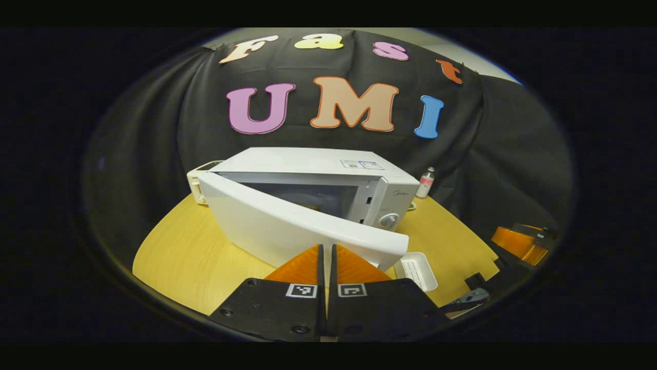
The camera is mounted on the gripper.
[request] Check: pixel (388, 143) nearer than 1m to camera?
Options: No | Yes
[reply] Yes
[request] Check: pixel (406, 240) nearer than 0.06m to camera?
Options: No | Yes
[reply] No
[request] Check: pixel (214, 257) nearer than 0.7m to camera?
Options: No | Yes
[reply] Yes
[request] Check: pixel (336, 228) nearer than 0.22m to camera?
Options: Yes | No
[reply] Yes
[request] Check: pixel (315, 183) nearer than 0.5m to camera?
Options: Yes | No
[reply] Yes
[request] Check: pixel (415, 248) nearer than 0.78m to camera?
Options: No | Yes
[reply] Yes
